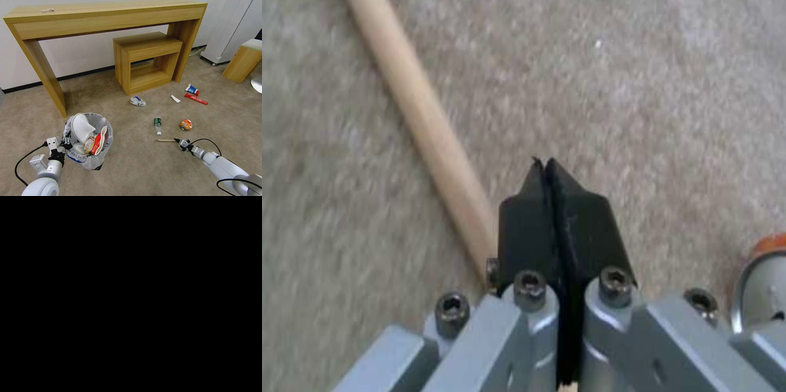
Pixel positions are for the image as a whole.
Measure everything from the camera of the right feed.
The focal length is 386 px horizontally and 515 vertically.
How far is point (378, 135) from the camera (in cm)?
15.1
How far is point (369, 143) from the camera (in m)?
0.148
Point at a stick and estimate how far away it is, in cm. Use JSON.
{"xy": [399, 78], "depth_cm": 15.7}
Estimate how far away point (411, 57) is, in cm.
16.1
